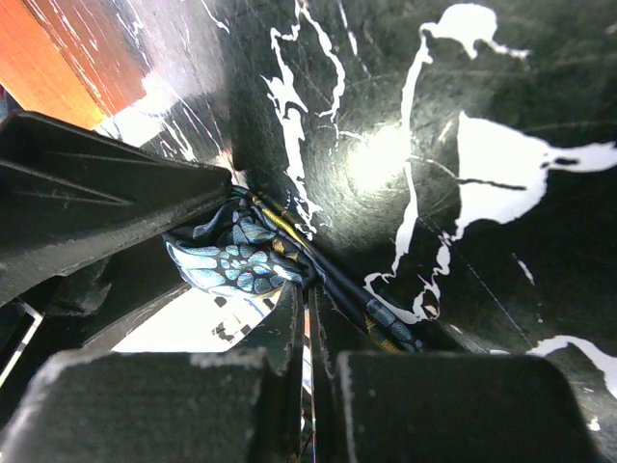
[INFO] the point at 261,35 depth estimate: 72 mm
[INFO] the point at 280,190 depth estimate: 122 mm
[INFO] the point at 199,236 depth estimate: 139 mm
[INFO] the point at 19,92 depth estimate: 293 mm
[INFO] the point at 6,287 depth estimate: 112 mm
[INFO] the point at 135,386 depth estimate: 33 mm
